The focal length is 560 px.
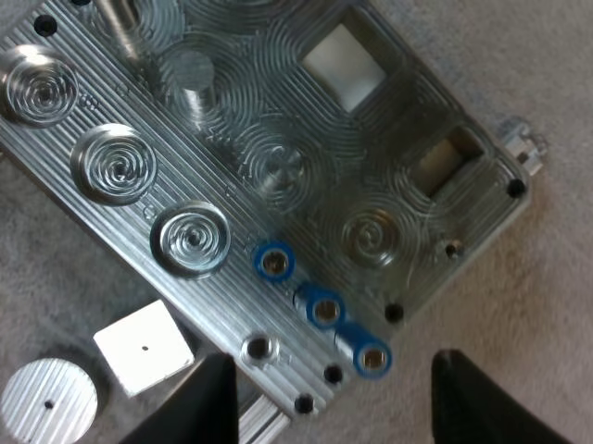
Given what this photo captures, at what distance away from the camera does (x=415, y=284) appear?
0.301 meters

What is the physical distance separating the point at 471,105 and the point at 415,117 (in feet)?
0.274

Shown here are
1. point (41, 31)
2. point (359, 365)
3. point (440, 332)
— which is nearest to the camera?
point (359, 365)

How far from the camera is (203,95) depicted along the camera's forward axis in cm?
25.3

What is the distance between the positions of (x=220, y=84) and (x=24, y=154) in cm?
10.0

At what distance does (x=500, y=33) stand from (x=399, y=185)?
0.145 meters

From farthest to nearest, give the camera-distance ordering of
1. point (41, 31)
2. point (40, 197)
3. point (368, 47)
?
1. point (40, 197)
2. point (368, 47)
3. point (41, 31)

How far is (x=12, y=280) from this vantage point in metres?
0.326

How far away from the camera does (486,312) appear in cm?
36.6

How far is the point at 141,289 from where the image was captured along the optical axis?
337 millimetres

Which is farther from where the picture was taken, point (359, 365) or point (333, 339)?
point (333, 339)

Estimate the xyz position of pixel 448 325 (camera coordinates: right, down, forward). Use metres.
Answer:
(0.093, 0.061, 0.363)

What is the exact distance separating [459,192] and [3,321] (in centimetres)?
26.6

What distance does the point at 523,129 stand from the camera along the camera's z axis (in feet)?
1.198

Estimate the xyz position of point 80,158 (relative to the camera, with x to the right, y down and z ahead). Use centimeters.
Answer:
(-10.9, -3.5, 27.6)

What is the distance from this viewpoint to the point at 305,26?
0.288 m

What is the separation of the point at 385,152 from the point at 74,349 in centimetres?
21.1

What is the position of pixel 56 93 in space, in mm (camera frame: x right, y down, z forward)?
(-119, -66, 274)

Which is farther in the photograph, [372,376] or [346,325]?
[346,325]

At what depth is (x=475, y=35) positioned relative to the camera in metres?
0.363

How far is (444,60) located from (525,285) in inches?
6.09

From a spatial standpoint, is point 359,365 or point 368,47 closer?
point 359,365

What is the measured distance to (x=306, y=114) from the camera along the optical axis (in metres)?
0.290
